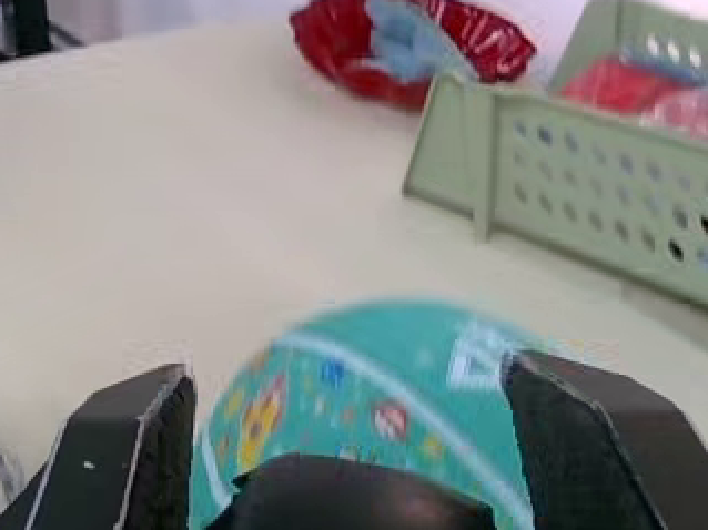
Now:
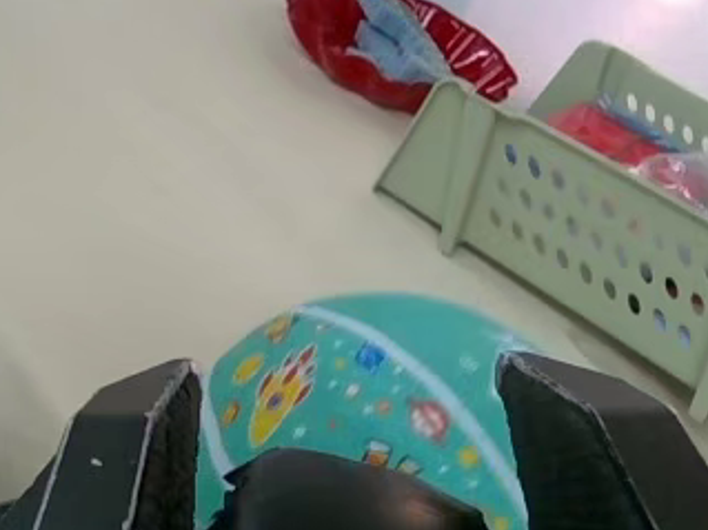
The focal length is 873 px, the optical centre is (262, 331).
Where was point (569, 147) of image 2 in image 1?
[572, 112]
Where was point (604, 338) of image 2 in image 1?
[655, 289]
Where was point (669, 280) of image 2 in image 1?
[704, 220]
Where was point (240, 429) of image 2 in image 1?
[231, 458]
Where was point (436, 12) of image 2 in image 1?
[446, 3]
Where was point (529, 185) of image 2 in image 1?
[545, 156]
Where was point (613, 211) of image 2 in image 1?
[632, 164]
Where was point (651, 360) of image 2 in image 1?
[706, 303]
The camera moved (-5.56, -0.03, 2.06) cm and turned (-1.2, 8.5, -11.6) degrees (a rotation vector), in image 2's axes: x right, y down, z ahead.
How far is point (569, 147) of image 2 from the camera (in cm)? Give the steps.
In image 1: (572, 112)
Lens distortion: small
With the camera's turn undone = (572, 112) rotated by (1.2, -8.5, 11.6) degrees = (472, 154)
Shift in x = 472 - 569 = -97 px
Pixels from centre = 472 - 262 = 210 px
Depth = (focal length × move right - pixels from centre × move ahead) / shift = (873 × (-5.56) - 210 × 2.06) / (-97) = (-4853.88 - 432.6) / (-97) = -5286.48 / (-97) = 54.5 cm
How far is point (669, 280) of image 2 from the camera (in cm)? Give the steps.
In image 1: (704, 220)
Lens distortion: small
With the camera's turn undone = (704, 220) rotated by (1.2, -8.5, 11.6) degrees = (567, 282)
Shift in x = 567 - 669 = -102 px
Pixels from centre = 567 - 262 = 305 px
Depth = (focal length × move right - pixels from centre × move ahead) / shift = (873 × (-5.56) - 305 × 2.06) / (-102) = (-4853.88 - 628.3) / (-102) = -5482.18 / (-102) = 53.7 cm
